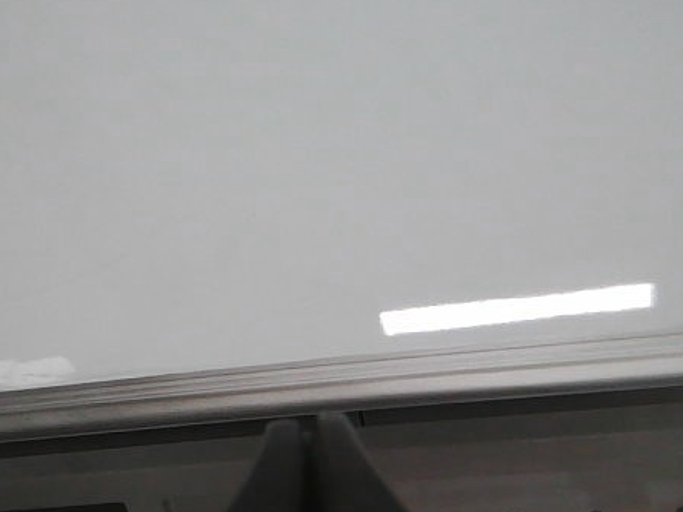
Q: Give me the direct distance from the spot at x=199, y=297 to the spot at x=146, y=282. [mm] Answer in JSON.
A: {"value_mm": 25}
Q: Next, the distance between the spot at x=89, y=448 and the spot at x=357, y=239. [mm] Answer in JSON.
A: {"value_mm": 151}
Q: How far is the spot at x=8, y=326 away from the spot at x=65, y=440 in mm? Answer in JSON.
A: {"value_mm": 57}
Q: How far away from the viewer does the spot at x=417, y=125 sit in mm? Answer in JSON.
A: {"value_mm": 314}
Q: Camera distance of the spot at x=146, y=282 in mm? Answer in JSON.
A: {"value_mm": 324}
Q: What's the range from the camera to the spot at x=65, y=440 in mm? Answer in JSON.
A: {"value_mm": 325}
